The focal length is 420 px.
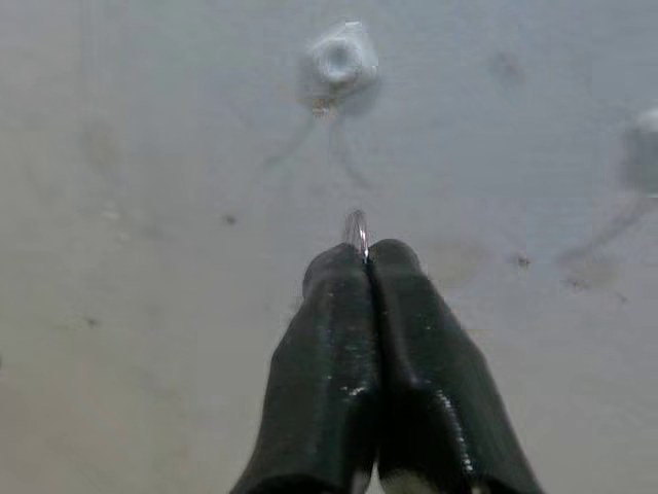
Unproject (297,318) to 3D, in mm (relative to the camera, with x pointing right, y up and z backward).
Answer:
(-5, -13, -69)

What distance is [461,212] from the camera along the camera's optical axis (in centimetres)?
29.7

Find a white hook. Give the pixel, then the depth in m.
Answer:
[340,58], 0.313 m

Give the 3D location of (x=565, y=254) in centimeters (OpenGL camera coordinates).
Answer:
(15.9, -0.8, -27.4)

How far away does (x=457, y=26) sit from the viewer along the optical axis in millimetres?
275

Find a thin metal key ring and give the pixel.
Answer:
(356,228)

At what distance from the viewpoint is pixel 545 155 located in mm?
267

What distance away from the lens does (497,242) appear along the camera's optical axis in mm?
291

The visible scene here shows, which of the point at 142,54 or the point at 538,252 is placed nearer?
the point at 538,252

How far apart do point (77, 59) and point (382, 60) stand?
0.352m

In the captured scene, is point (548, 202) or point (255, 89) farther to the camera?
point (255, 89)

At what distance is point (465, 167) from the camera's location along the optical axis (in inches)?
11.44

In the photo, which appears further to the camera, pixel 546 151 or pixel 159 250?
pixel 159 250

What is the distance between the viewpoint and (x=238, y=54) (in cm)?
35.5

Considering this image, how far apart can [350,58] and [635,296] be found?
25.3 cm

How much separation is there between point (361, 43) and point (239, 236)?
0.198m

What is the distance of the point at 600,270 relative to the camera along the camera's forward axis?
266mm

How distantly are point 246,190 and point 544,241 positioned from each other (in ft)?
0.810

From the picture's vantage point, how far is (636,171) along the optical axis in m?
0.247
